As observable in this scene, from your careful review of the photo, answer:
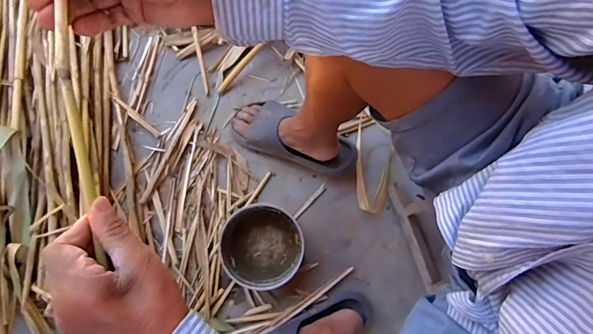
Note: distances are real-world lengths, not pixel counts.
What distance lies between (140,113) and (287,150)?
33.4cm

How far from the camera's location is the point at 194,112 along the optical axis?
0.882 metres

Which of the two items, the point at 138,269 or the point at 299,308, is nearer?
the point at 138,269

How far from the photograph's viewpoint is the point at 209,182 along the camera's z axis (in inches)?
33.33

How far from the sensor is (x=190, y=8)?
31.7cm

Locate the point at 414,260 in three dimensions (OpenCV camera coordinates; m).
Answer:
(0.250, 0.199, 0.852)

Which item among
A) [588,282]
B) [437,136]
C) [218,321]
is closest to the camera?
[588,282]

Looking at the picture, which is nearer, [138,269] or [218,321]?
[138,269]

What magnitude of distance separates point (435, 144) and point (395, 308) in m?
0.486

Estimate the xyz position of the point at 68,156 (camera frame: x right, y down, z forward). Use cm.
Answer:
(-42.7, -2.1, 75.4)

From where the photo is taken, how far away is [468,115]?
434 mm

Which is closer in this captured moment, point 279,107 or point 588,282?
point 588,282

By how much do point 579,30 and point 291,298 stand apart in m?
0.695

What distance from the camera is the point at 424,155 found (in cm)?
50.1

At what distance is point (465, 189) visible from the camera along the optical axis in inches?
17.42

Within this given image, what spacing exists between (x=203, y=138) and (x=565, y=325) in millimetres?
714

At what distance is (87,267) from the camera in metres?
0.275

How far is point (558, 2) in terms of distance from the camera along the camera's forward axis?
10.24 inches

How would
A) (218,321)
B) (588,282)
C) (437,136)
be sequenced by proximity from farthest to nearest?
(218,321) > (437,136) > (588,282)

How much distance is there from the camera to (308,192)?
0.858 metres

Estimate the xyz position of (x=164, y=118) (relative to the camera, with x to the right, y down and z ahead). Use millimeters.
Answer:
(-290, -106, 882)

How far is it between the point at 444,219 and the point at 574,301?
0.552 ft

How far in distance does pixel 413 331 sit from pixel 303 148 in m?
0.401
